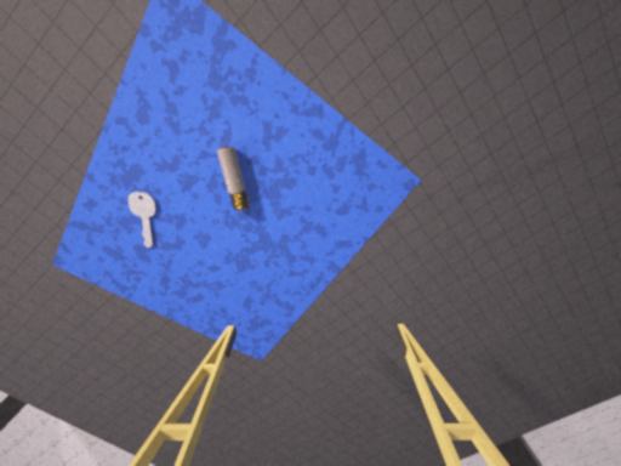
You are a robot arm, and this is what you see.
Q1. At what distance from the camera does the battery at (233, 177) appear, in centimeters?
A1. 21 cm

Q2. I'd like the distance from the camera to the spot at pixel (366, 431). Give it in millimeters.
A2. 378 mm

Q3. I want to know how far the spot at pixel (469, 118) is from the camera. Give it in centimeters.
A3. 21 cm

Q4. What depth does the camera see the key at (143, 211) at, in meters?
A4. 0.23 m

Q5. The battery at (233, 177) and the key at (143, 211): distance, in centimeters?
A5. 9 cm

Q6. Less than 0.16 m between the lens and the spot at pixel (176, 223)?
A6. No

